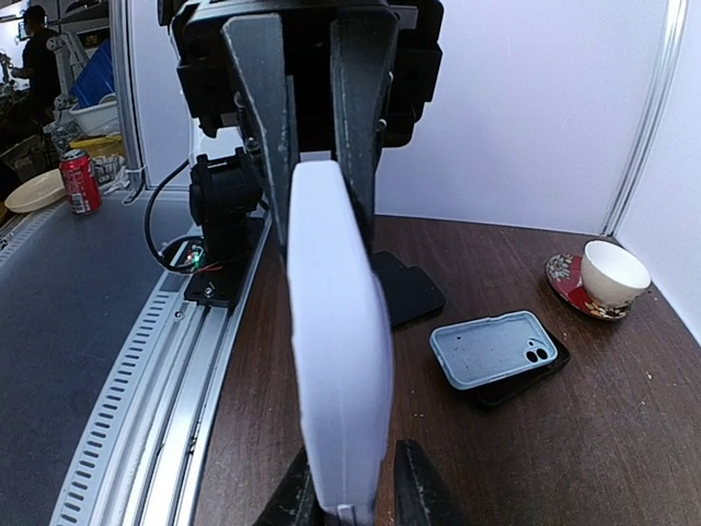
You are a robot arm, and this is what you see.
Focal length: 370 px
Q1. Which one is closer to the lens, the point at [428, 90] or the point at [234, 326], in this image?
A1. the point at [428, 90]

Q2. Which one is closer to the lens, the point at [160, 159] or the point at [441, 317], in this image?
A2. the point at [441, 317]

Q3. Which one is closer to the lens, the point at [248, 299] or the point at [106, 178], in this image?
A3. the point at [248, 299]

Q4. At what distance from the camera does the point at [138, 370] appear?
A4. 13.1 in

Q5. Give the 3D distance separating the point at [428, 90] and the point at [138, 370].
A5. 14.6 in

